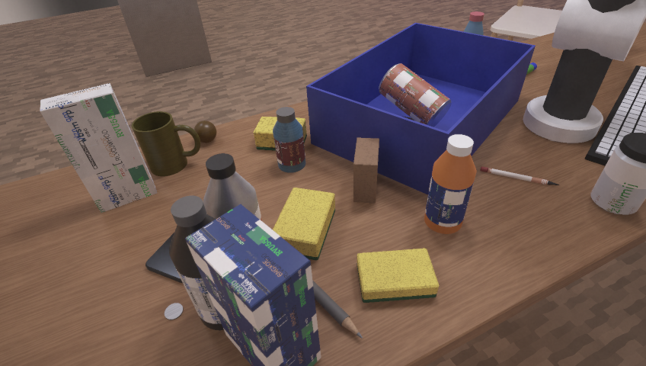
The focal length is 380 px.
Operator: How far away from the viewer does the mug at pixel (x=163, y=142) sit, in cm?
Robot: ~63.7 cm
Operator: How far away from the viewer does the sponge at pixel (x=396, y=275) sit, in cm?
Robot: ~46.4 cm
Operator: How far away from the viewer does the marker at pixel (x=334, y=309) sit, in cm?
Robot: ~44.5 cm
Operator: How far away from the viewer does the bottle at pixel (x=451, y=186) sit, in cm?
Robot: ~48.7 cm
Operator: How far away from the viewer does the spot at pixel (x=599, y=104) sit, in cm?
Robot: ~78.8 cm
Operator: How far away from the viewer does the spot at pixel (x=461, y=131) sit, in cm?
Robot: ~56.5 cm
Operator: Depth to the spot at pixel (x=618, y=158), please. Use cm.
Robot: ~51.6 cm
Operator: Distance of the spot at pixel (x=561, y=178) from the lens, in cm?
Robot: ~62.0 cm
